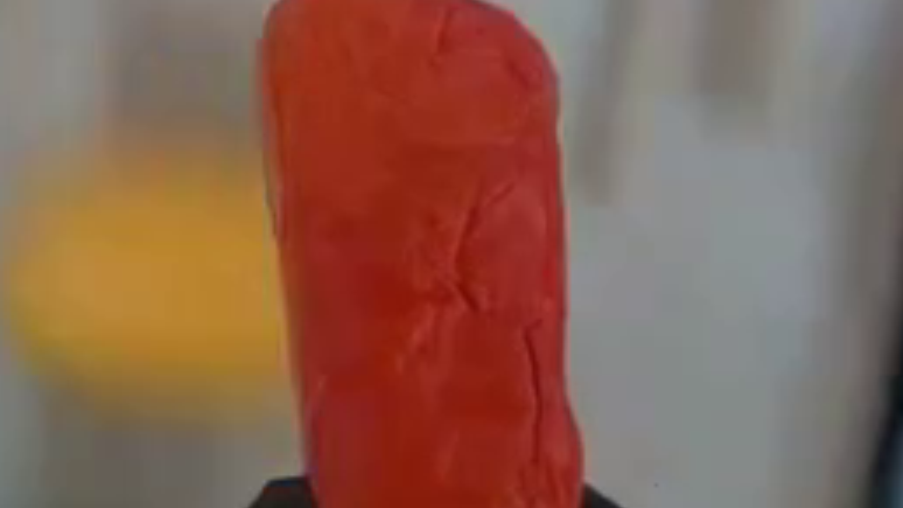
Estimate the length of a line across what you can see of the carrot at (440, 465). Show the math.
True size ≈ 2.1 cm
Endpoints: (309, 476), (578, 455)
Size in the image = sqrt((578 - 309)^2 + (476 - 455)^2) = 270 px
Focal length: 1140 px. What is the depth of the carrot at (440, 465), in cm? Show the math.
Distance from the camera = focal length * true size / size in the image = 1140 * 2.1 / 270 = 8.9 cm
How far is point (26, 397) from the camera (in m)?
0.272
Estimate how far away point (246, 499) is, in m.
0.288
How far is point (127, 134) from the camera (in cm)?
27.2
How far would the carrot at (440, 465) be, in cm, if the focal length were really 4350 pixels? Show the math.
Distance from the camera = focal length * true size / size in the image = 4350 * 2.1 / 270 = 33.8 cm
